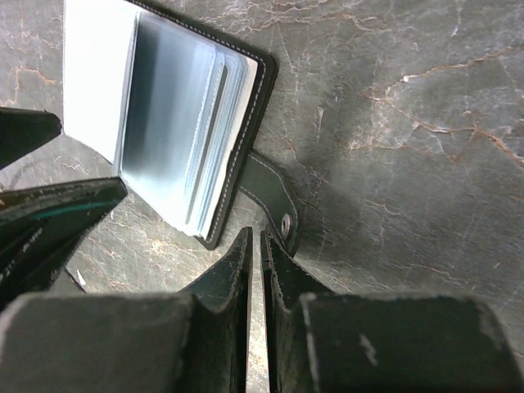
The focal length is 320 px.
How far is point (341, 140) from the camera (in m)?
0.122
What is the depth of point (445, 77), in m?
0.097
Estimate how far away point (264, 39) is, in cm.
13.2
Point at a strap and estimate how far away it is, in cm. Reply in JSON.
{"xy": [263, 182], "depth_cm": 14.8}
